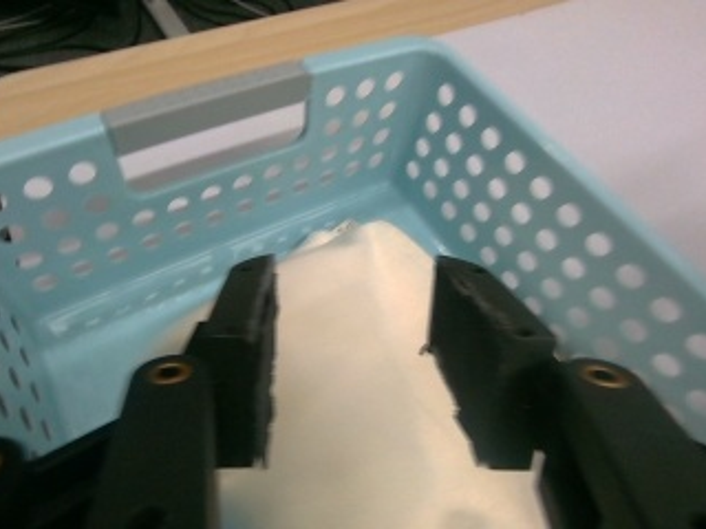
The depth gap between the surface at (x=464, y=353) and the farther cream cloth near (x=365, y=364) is four inches.
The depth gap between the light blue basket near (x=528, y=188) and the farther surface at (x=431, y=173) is two inches.
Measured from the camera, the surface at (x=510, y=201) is eight inches away.
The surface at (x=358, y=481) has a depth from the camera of seven inches.
